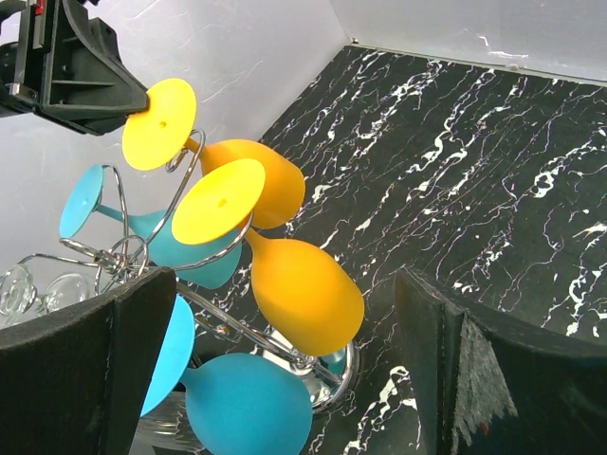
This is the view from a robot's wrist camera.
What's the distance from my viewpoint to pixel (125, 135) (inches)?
Around 11.5 inches.

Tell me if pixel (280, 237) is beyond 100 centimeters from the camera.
No.

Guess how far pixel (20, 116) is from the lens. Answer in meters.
Around 0.606 meters.

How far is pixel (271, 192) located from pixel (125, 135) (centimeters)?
Around 13.9 centimeters.

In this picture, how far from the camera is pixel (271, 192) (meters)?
Around 0.244 meters.

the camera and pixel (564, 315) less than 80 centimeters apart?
Yes.

